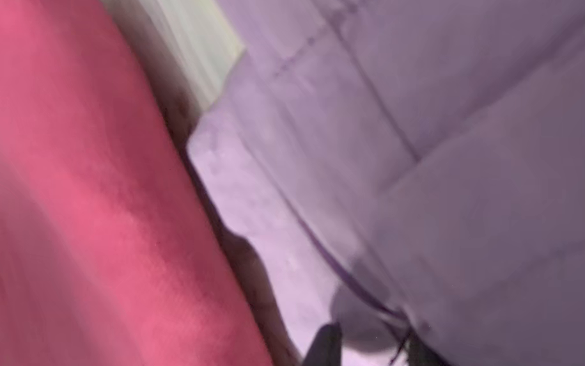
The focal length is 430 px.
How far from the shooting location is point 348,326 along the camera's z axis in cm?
10.3

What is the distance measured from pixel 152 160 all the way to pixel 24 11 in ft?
0.15

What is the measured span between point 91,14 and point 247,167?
61mm

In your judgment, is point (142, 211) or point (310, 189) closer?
point (310, 189)

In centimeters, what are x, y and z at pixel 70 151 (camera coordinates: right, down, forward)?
(-5.6, -0.9, 12.7)

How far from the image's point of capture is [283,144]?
0.10m

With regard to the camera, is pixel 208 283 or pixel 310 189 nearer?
pixel 310 189

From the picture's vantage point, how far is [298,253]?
0.356 feet

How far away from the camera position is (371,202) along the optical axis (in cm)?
9.0

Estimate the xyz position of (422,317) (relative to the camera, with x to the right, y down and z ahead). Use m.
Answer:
(0.027, 0.025, 0.090)

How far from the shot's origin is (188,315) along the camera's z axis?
0.13 meters

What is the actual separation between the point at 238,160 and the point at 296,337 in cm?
4.4

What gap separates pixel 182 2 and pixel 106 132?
0.04 meters

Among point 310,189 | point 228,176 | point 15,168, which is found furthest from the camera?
point 15,168

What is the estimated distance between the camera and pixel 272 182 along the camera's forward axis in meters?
0.11

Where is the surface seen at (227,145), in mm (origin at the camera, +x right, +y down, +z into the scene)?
(-16, -10, 118)

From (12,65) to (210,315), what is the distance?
81 millimetres

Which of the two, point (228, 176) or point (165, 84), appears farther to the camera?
point (165, 84)

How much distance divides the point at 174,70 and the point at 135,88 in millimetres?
18

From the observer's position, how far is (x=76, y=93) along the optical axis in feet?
0.41

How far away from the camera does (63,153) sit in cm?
12.8

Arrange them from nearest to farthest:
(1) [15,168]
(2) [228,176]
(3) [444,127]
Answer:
(3) [444,127], (2) [228,176], (1) [15,168]

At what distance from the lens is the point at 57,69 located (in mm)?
123
